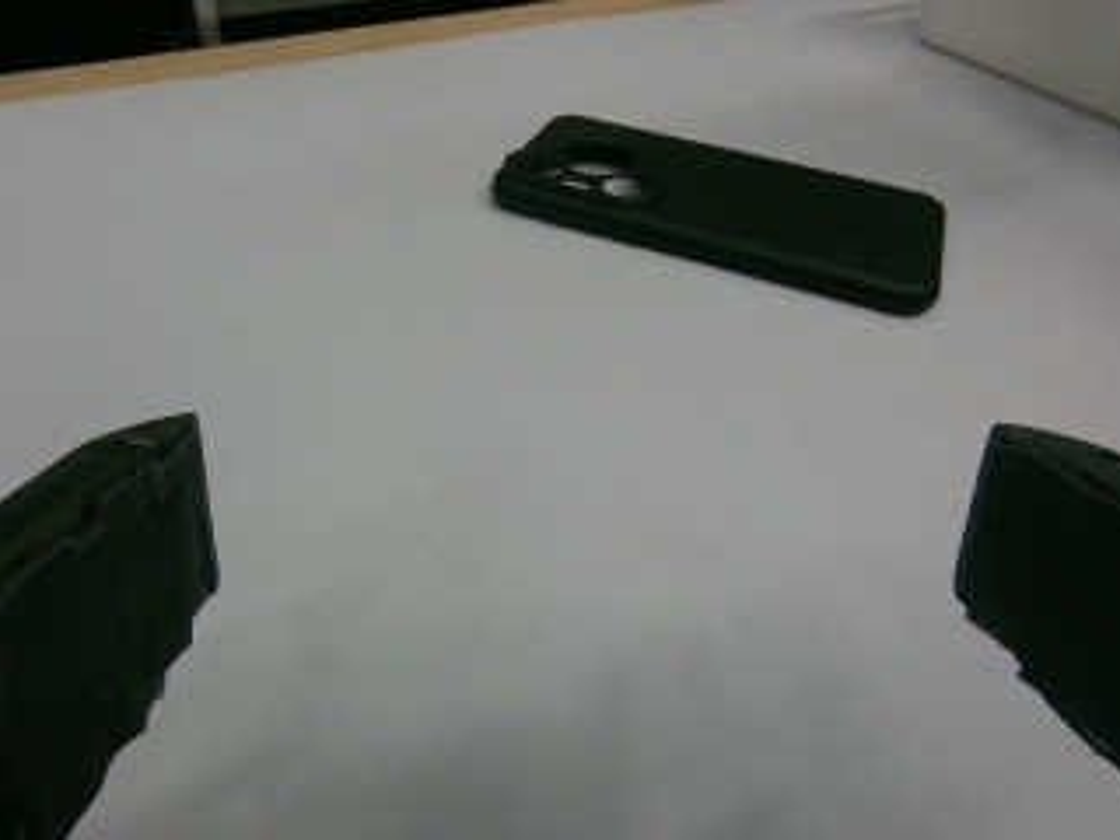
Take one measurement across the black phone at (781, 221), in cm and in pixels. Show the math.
True size: about 16.1 cm
Endpoints: (510, 154), (938, 261)
Size in the image = sqrt((938 - 510)^2 + (261 - 154)^2) = 441 px
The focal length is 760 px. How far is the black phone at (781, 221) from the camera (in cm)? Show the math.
Depth = focal length * true size / size in the image = 760 * 16.1 / 441 = 27.7 cm
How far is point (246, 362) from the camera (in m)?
0.226
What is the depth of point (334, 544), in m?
0.181
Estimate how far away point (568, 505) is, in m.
0.192
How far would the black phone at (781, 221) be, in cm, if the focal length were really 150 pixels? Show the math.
Depth = focal length * true size / size in the image = 150 * 16.1 / 441 = 5.5 cm
